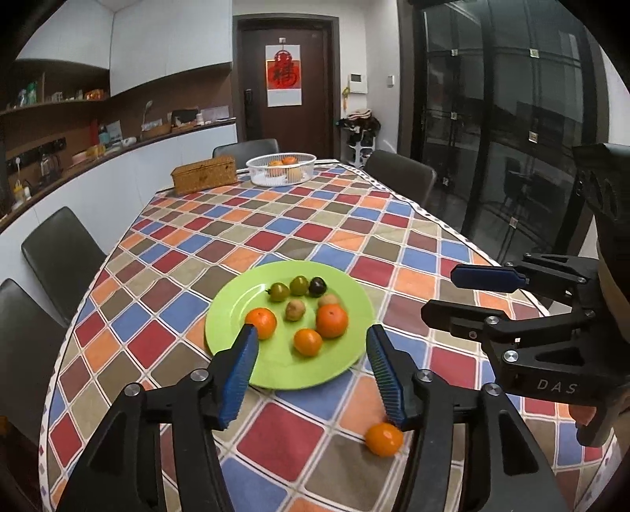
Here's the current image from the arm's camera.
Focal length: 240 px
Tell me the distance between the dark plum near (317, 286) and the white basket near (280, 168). About 54 cm.
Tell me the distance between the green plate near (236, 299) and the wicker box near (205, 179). About 67 cm.
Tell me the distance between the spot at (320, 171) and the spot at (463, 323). About 94 cm.
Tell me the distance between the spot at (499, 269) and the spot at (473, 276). About 2 cm.
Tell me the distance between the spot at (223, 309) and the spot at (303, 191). About 53 cm.
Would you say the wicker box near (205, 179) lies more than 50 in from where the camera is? No.
